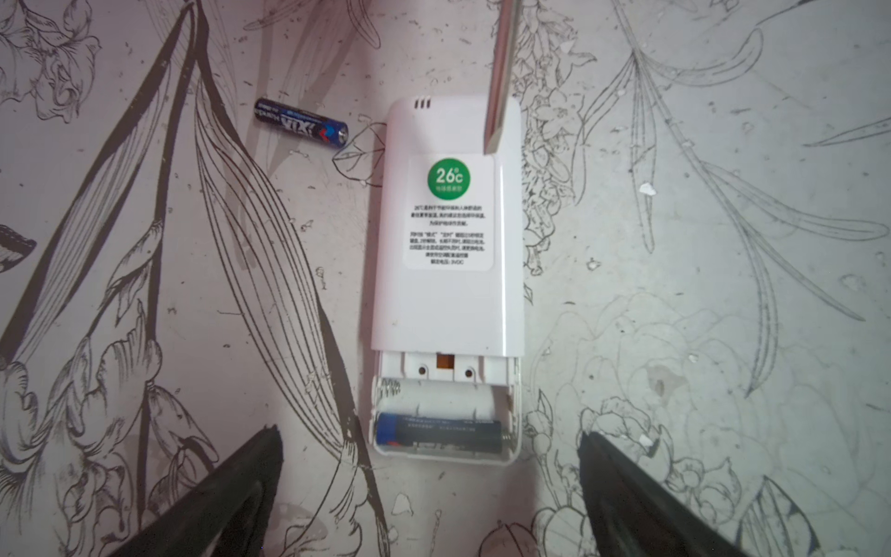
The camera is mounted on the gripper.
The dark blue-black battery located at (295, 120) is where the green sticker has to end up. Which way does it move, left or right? left
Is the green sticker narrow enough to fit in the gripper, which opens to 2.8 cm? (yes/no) yes
